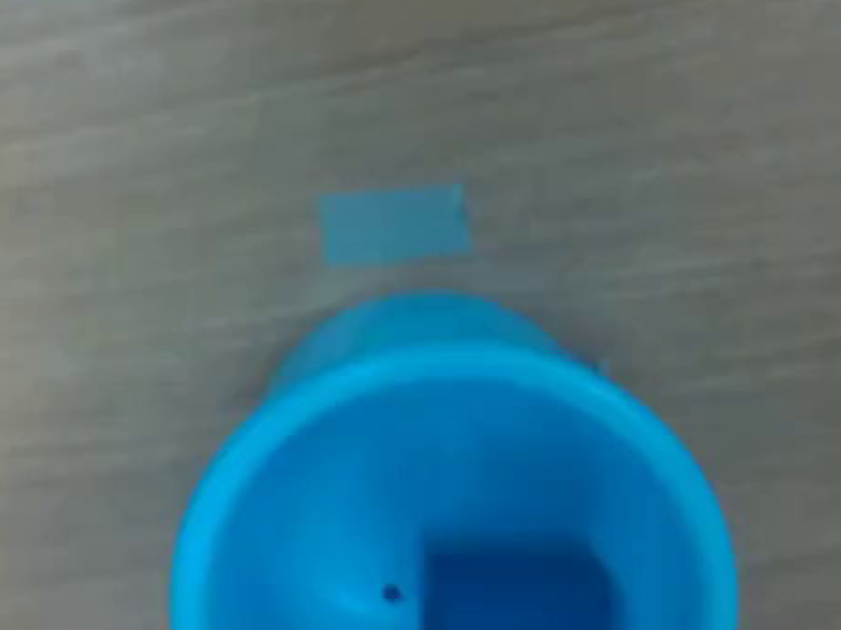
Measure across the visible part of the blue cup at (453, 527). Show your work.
Physical size ≈ 9.3 cm
Edges: (182, 527), (725, 527)
Size in pixels = 725 - 182 = 543 px
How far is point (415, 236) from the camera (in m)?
0.261
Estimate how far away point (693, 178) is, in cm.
25.4
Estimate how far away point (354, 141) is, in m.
0.256
